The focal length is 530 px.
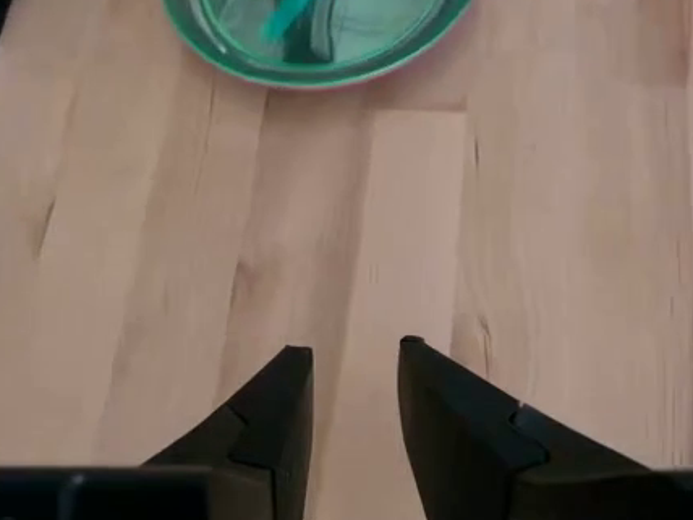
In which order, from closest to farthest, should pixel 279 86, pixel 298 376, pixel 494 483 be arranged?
1. pixel 494 483
2. pixel 298 376
3. pixel 279 86

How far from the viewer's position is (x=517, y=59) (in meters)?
0.239

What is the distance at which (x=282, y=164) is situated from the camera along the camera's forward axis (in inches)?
9.05

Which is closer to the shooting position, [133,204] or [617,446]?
[617,446]

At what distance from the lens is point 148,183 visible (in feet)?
0.755

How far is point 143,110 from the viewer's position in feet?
0.788

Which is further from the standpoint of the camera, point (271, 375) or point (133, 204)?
point (133, 204)

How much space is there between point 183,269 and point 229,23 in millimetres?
121

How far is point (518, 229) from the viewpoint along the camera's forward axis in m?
0.218

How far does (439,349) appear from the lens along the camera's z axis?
20.6cm

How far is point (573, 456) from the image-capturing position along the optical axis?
0.062 metres

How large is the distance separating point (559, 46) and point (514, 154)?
0.057 m

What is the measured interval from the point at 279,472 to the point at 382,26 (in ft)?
0.744

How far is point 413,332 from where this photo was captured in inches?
8.20

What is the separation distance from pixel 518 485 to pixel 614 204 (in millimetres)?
190

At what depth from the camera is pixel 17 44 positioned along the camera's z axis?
253 millimetres

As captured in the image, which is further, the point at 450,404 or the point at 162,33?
the point at 162,33

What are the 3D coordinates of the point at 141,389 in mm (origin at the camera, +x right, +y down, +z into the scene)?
(-83, 52, 206)

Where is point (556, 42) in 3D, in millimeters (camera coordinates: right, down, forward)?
(93, -97, 241)

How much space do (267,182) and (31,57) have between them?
14.1 cm

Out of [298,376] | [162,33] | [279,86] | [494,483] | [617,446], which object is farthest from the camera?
[162,33]

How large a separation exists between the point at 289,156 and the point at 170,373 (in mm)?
105

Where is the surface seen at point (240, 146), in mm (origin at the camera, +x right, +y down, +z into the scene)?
(-48, -51, 233)
